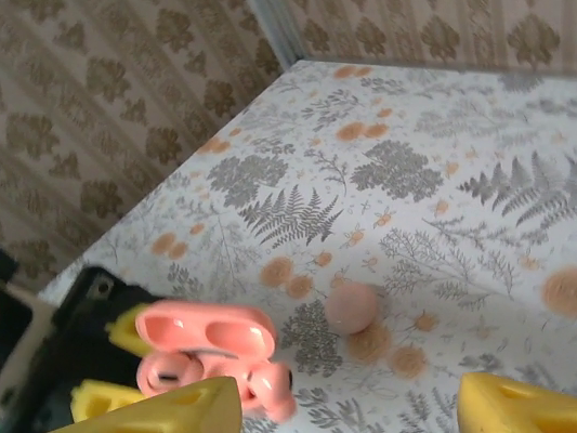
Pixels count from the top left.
1. Suppose something hits the pink disc on the side next to the tiny glossy salmon-pink earbud near <173, 369>. Does the pink disc move right or left in the image?
right
2. Within the frame, could more equal-width items be lined up side by side to the right of the salmon-pink charging case near <200, 341> than to its left?
yes
3. Scanning the image like a line of Arabic text, which would you come to first, the tiny glossy salmon-pink earbud near <173, 369> or the pink disc?
the pink disc
